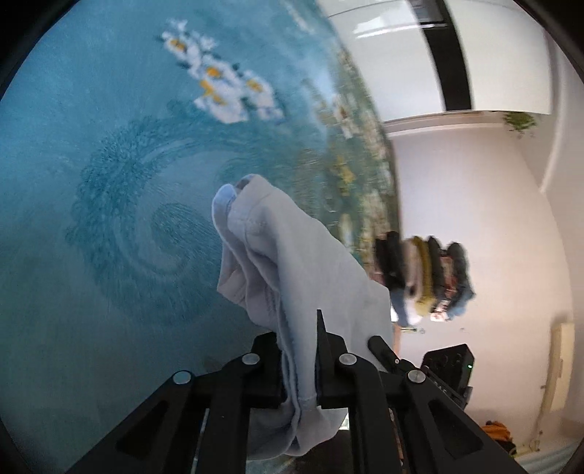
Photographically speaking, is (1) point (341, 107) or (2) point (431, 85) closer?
(1) point (341, 107)

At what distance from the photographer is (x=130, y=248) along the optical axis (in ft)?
0.456

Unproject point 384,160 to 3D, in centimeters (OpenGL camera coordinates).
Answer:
(47.4, 47.0, -104.6)

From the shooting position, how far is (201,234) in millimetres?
196

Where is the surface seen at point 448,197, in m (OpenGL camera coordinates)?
(1.630, 0.564, -1.925)

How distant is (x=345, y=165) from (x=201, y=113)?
40.8 cm

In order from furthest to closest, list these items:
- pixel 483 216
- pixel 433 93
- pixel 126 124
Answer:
1. pixel 483 216
2. pixel 433 93
3. pixel 126 124

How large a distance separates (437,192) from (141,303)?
8.452 feet

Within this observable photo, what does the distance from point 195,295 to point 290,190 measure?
0.673 ft

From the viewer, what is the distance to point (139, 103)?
0.455ft

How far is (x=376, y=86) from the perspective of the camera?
1286 mm

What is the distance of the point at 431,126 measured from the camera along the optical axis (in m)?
2.185

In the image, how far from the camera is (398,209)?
3.830ft

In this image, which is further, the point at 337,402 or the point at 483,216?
the point at 483,216

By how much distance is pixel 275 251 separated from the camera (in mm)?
101

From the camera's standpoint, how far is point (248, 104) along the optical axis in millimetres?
261

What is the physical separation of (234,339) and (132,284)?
11.5 cm
